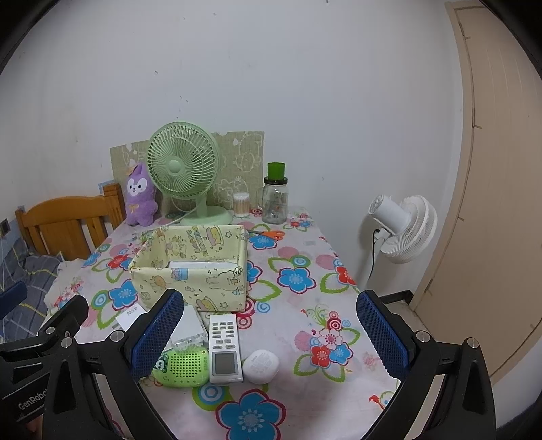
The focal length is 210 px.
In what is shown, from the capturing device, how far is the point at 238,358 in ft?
0.82

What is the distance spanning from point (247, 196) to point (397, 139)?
68.6 cm

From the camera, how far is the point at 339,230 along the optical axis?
0.88 m

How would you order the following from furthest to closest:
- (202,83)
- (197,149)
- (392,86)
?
(392,86) > (202,83) > (197,149)

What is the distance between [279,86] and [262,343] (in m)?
0.73

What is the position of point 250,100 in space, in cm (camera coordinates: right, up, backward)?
(-6.2, 44.6, -60.1)

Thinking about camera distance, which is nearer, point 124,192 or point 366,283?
point 124,192

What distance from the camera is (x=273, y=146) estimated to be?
0.69 meters

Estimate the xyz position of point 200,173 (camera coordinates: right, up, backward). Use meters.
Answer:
(-0.174, 0.149, -0.492)

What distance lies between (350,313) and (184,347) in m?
0.29

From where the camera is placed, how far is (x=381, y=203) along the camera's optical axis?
66.2 cm

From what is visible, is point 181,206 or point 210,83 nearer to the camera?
point 210,83

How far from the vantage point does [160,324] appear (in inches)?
3.14

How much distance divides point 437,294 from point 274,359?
4.180ft

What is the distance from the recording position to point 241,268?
309 millimetres

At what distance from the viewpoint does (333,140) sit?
2.291 feet

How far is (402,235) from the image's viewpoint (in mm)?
667

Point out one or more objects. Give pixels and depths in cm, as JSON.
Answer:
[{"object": "green speaker", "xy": [181, 365], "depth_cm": 23.8}, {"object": "white oval case", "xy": [261, 366], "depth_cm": 24.1}, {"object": "white floor fan", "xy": [402, 226], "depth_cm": 66.7}, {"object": "yellow cartoon-print fabric box", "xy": [192, 281], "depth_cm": 30.2}, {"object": "white remote", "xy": [223, 348], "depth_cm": 26.1}]
